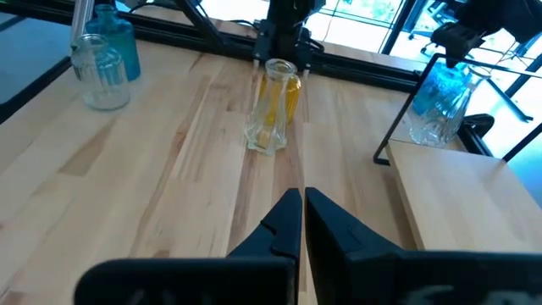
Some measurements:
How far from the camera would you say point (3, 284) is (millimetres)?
About 239 millimetres
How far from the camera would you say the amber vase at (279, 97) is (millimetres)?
About 364 millimetres
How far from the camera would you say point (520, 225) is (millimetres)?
About 340 millimetres
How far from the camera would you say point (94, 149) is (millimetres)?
About 354 millimetres
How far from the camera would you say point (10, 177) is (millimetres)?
About 307 millimetres
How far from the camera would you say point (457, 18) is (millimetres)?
About 400 millimetres
